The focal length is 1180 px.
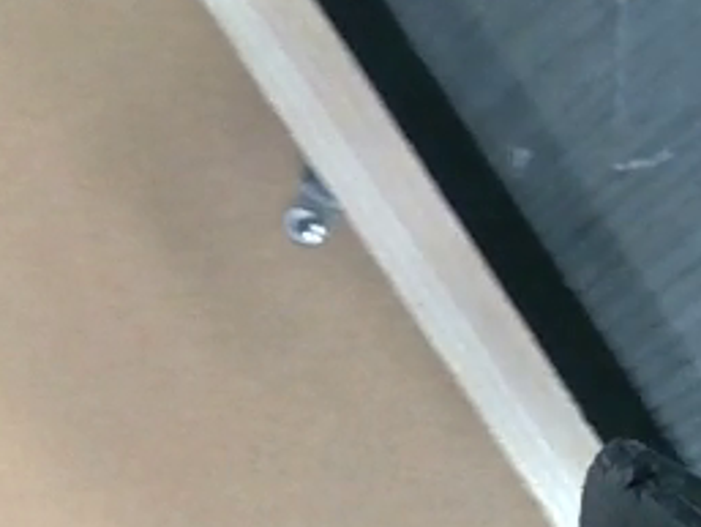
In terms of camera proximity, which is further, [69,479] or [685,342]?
[69,479]

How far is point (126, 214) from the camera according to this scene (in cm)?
21.6

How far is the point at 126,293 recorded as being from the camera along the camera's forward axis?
0.223 meters

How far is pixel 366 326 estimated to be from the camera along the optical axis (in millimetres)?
204

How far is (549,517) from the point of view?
0.196 meters

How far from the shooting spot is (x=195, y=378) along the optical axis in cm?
22.3

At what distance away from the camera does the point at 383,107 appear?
0.189m

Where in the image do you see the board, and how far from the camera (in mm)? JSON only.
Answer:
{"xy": [15, 473], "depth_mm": 254}

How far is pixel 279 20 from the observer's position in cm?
18.3

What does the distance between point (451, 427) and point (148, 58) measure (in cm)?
8.2

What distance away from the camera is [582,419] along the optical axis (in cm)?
18.8

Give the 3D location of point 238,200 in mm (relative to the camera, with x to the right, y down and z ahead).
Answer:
(-20, -11, 206)

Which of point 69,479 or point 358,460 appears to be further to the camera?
point 69,479

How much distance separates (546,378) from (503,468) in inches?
0.96

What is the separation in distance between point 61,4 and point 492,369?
0.320ft

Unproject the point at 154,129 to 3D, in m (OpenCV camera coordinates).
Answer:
(-0.035, -0.023, 0.207)

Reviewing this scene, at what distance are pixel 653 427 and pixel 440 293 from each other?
0.131ft
